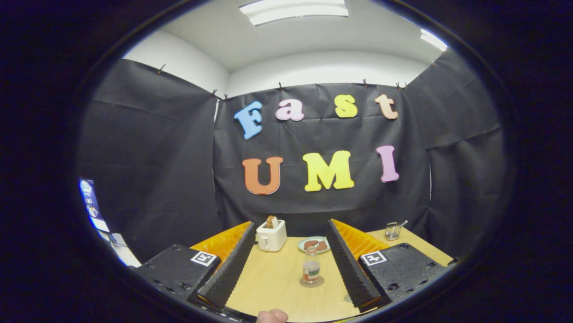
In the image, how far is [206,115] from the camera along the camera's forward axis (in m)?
1.093

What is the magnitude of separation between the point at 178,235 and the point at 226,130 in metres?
1.073

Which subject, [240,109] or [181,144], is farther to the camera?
[240,109]

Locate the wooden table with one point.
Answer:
(277, 287)

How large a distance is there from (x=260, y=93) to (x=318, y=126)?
0.715 metres

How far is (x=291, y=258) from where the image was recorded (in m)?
0.604

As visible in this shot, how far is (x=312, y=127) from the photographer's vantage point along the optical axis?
1.110m

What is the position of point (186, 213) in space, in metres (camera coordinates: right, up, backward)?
(-0.743, -0.378, -0.795)

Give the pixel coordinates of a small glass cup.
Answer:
(392,230)

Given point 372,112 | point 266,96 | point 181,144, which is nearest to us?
point 181,144

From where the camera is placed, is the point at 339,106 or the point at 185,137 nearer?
the point at 185,137

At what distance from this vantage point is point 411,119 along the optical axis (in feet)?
3.068

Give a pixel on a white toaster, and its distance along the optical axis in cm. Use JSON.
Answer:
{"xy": [271, 235], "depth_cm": 67.3}

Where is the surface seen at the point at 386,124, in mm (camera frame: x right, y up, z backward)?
(814, 421, -1012)

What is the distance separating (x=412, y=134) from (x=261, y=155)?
4.344 ft

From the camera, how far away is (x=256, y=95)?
50.10 inches

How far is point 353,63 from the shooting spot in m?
1.447

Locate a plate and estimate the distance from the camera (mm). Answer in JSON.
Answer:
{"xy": [302, 245], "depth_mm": 731}

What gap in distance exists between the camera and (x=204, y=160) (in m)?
1.019

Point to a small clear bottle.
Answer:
[311,267]

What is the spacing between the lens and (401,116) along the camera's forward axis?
0.982 meters

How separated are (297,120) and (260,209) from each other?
847mm
